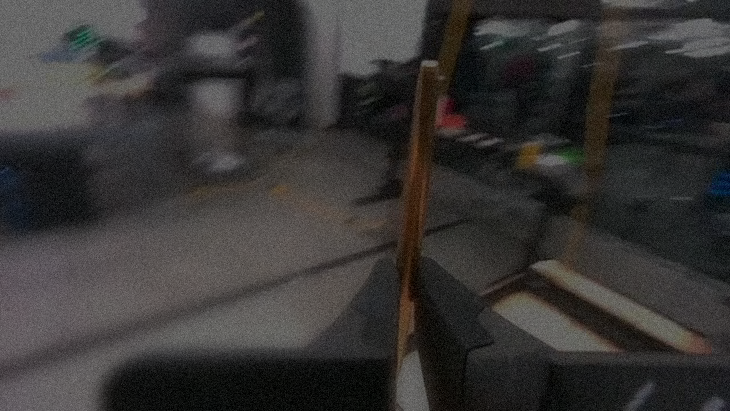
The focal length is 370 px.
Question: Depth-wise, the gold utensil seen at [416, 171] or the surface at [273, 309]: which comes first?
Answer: gold utensil seen at [416, 171]

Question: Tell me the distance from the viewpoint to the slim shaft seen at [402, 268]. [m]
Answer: 0.10

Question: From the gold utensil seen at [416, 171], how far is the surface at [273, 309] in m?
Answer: 1.93

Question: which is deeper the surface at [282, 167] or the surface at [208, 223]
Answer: surface at [282, 167]

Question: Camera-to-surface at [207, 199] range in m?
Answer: 2.95

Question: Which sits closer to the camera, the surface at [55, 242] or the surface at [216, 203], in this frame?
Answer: surface at [55, 242]

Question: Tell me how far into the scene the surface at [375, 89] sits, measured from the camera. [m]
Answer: 2.53

